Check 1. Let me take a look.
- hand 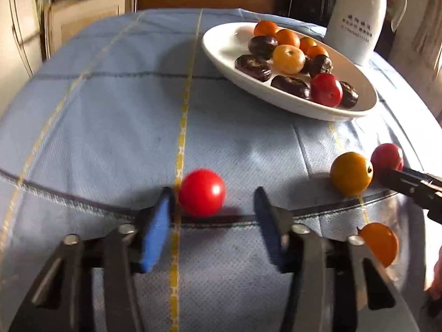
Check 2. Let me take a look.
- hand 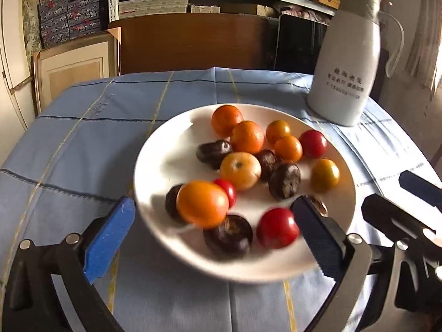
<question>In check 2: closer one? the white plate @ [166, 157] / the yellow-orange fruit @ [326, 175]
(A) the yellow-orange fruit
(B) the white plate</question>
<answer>(A) the yellow-orange fruit</answer>
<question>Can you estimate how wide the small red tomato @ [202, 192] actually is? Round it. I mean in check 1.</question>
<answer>3 cm</answer>
